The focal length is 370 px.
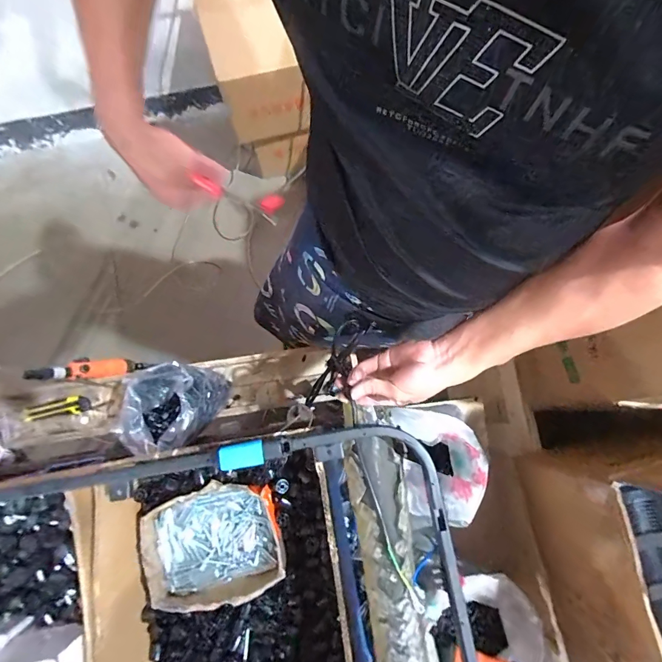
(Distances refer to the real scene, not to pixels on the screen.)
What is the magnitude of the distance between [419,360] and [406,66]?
0.324 meters

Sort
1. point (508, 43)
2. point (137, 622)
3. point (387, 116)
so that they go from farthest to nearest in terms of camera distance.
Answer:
1. point (137, 622)
2. point (387, 116)
3. point (508, 43)

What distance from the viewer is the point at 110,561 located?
523 millimetres

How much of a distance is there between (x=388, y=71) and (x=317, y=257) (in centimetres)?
31.5

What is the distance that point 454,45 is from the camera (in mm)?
186

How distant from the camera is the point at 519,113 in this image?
0.197 metres

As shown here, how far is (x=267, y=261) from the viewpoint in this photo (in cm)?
160.6

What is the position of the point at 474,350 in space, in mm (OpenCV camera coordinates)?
(165, 22, 425)

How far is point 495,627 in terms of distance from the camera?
674 millimetres

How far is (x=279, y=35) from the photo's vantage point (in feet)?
3.414

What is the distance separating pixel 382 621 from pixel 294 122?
1360 millimetres

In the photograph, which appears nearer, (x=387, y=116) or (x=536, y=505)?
(x=387, y=116)

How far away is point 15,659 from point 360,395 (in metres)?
0.604

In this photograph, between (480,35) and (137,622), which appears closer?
(480,35)

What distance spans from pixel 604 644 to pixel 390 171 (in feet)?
2.372

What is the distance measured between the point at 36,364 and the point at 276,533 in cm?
141.4

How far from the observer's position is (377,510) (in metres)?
0.493

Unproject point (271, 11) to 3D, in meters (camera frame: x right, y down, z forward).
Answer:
(-0.162, -0.874, 1.019)

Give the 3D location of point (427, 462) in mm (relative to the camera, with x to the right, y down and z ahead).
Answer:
(127, 173, 484)

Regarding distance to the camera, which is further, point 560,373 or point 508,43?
point 560,373

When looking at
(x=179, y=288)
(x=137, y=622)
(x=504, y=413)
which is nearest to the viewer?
(x=137, y=622)

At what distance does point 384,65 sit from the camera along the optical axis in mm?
213

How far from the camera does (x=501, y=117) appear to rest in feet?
0.669
